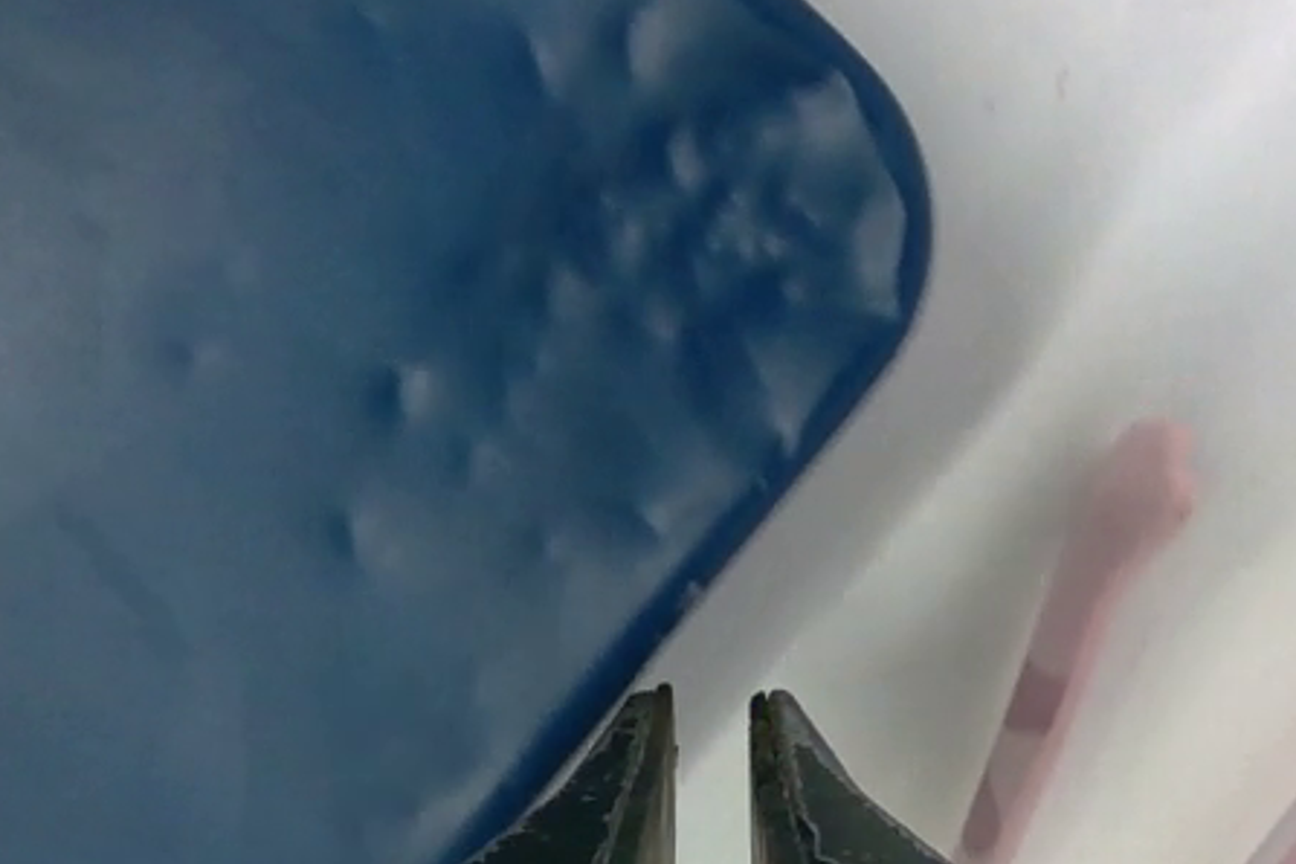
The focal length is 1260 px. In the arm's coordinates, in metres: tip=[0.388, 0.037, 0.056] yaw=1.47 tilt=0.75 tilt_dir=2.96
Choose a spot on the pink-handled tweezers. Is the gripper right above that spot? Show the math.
Pink-handled tweezers: pixel (1140, 497)
Spot straight below the gripper: (690, 637)
Offset right in the image ≈ 0.066 m
Offset up in the image ≈ 0.023 m
Image right, in the arm's axes = (cos(yaw), sin(yaw)) = (cos(1.47), sin(1.47)) = (0.101, 0.995)
Image up, in the arm's axes = (-sin(yaw), cos(yaw)) = (-0.995, 0.101)
Move = offset right × image right + offset up × image up = 0.066 × (0.101, 0.995) + 0.023 × (-0.995, 0.101) = (-0.016, 0.068) m
New position = tip + move = (0.388, 0.037) + (-0.016, 0.068) = (0.372, 0.105) m
Length of the move = √((-0.016)² + 0.068²) = 0.070 m
Lined up (within 0.02 m)? 0.070 ≥ 0.02, so no
